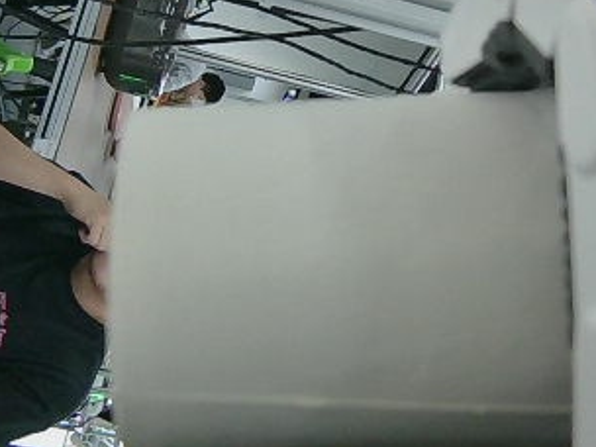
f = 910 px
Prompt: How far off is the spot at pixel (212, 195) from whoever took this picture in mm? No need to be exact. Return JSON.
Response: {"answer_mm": 113}

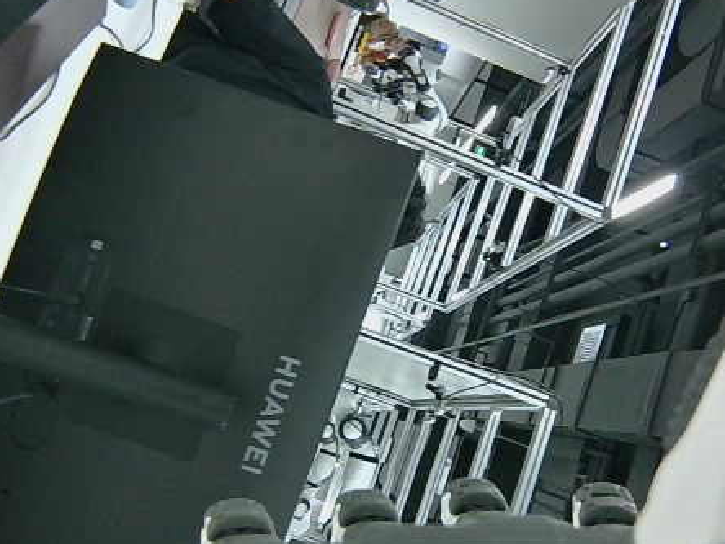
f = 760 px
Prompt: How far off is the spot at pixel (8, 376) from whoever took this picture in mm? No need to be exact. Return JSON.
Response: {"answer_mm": 692}

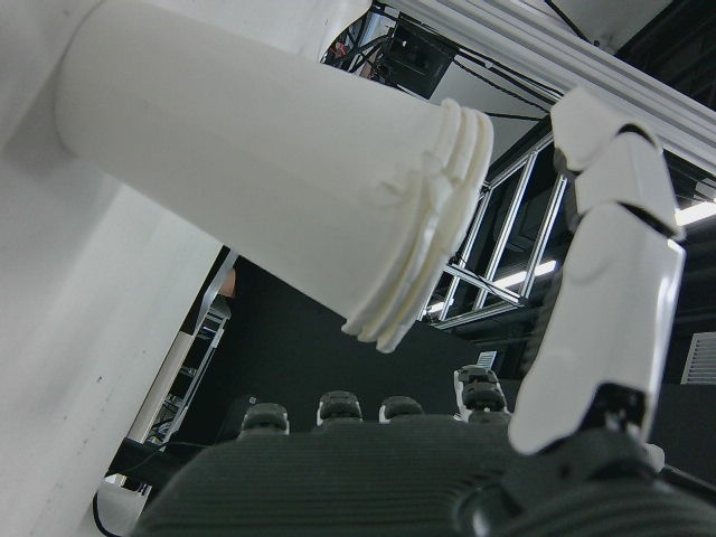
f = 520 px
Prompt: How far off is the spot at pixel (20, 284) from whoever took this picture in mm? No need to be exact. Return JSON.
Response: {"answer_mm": 171}

